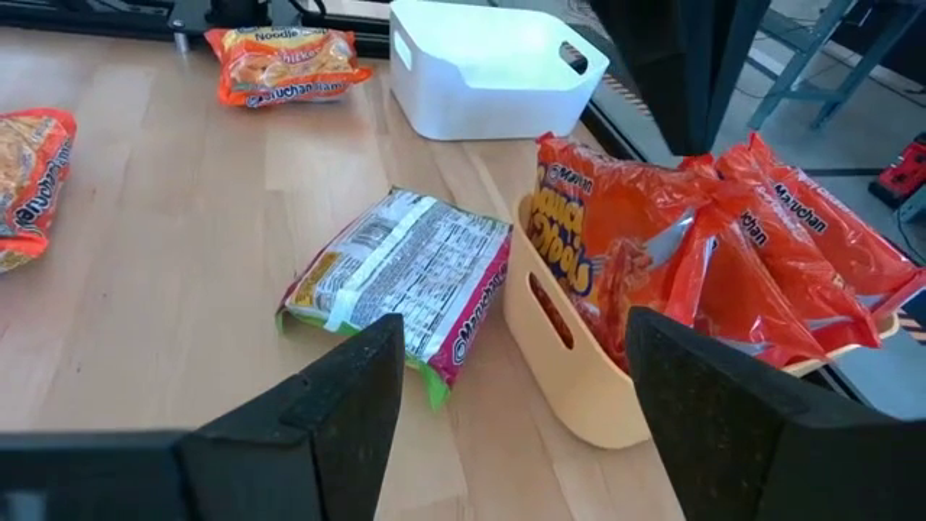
[INFO] distance, fingertips to the face-down packet near [405, 282]: 16.1 centimeters
